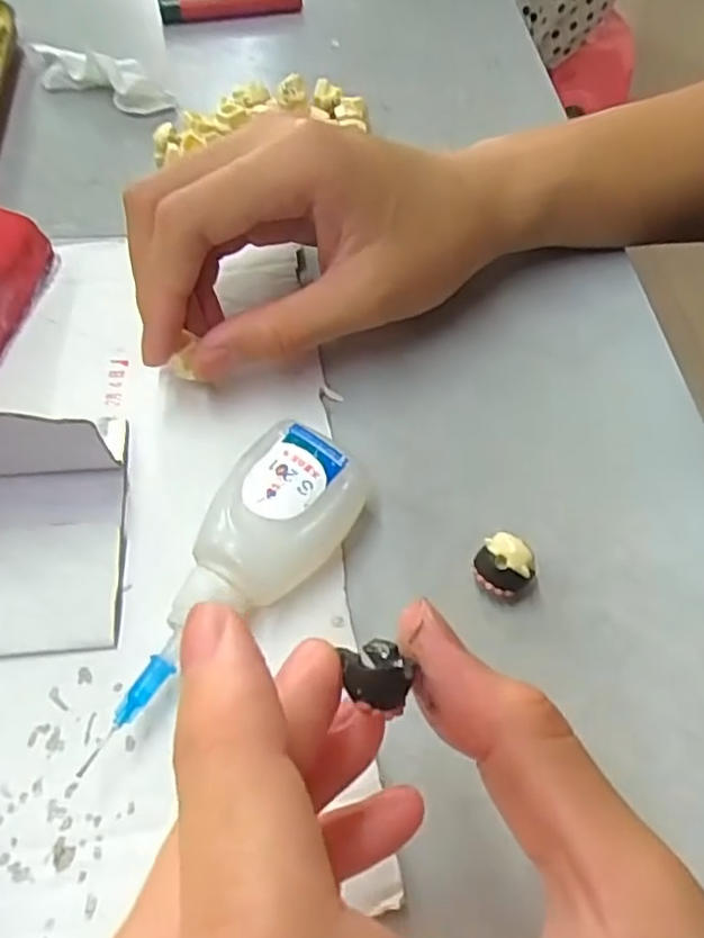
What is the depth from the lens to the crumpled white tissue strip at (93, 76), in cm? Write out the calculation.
Edge pixels: (42, 69), (176, 102)
Real span parallel to the image plane ≈ 6.6 cm
Apparent span = √((176 − 42)² + (102 − 69)²) = 138 px
Focal length ≈ 710 px
Depth = focal length × real span / apparent span = 710 × 6.6 / 138 = 34.0 cm
